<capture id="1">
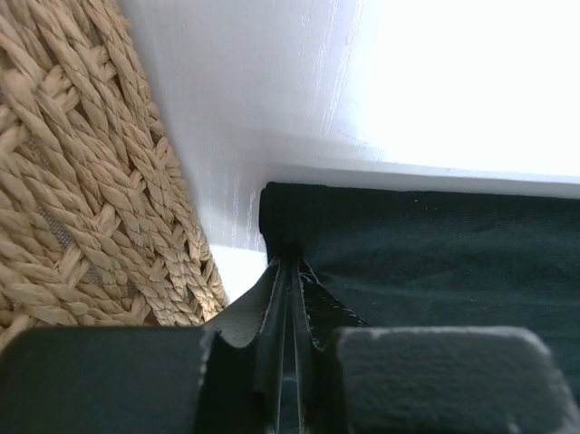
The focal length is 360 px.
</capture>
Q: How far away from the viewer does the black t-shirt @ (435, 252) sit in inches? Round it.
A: 5 inches.
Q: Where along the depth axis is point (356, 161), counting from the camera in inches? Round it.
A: 4 inches.
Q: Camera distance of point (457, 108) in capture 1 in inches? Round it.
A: 4 inches.
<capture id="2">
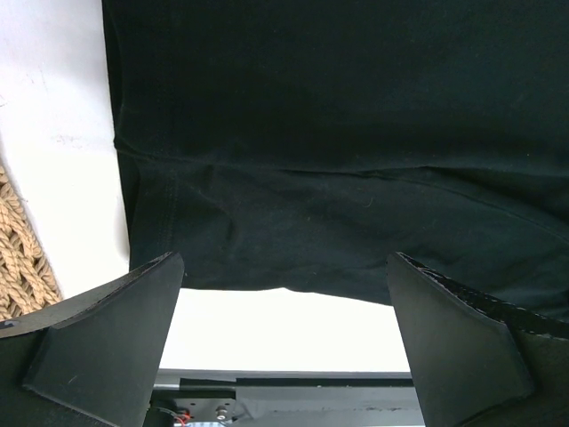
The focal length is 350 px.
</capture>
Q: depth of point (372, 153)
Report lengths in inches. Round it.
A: 7 inches.
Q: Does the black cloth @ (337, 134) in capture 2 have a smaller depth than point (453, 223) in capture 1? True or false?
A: False.
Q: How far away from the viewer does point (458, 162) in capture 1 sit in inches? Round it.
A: 4 inches.
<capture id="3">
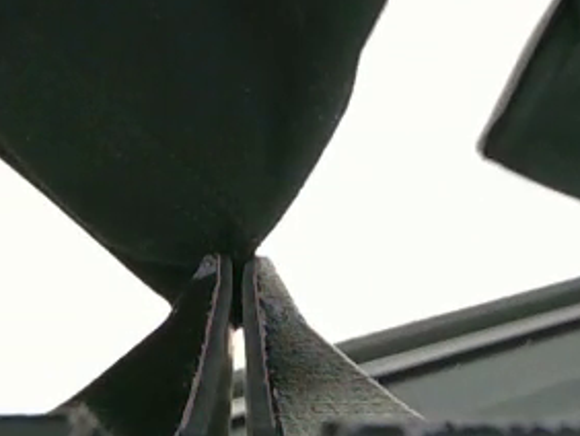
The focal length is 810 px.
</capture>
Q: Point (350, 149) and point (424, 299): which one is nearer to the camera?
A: Point (350, 149).
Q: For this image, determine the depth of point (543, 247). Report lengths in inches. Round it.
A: 17 inches.
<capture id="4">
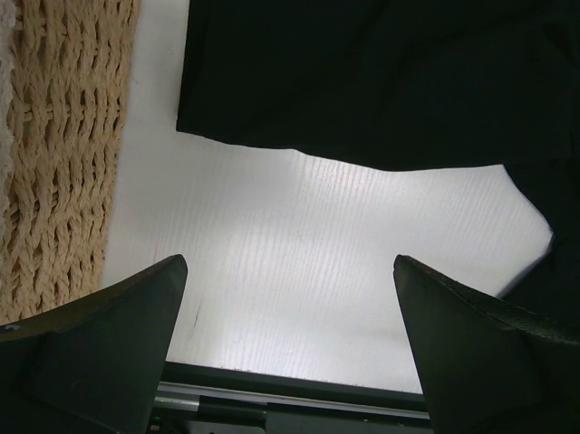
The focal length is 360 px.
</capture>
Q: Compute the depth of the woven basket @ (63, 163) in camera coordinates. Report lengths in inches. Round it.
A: 7 inches.
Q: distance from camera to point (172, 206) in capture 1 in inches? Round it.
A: 5 inches.
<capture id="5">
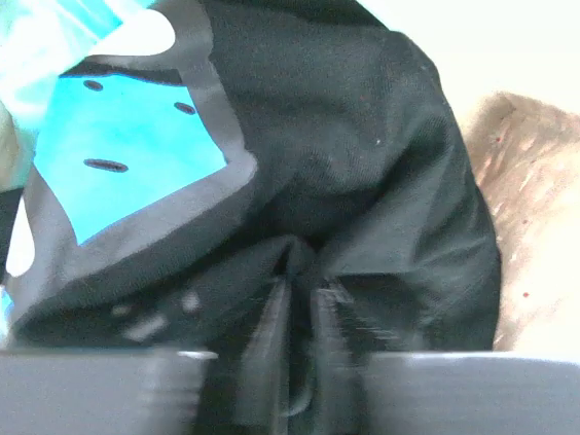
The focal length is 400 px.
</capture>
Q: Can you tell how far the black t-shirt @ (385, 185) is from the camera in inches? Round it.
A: 5 inches.
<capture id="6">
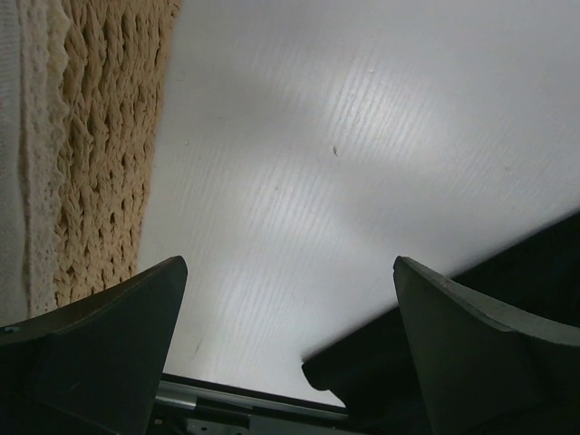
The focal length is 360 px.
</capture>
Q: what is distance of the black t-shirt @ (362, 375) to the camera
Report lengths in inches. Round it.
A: 14 inches.
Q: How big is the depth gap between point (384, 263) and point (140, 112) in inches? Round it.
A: 4 inches.
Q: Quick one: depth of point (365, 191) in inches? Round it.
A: 11 inches.
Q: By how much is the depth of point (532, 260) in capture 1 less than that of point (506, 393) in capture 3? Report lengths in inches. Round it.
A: 14 inches.
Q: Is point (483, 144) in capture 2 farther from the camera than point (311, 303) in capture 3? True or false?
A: False.
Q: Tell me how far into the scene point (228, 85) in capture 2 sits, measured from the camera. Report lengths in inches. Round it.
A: 7 inches.
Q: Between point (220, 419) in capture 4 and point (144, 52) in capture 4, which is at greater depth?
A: Point (220, 419) in capture 4.
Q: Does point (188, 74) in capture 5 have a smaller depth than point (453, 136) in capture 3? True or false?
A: True.
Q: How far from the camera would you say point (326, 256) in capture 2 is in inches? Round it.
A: 10 inches.
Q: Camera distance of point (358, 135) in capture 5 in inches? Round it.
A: 5 inches.
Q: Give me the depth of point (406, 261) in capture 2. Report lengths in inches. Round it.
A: 5 inches.
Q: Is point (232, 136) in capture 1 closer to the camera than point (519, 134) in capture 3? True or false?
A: True.
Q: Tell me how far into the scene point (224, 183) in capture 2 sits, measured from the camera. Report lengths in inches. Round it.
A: 8 inches.
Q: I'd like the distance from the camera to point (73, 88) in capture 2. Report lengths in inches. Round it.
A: 7 inches.
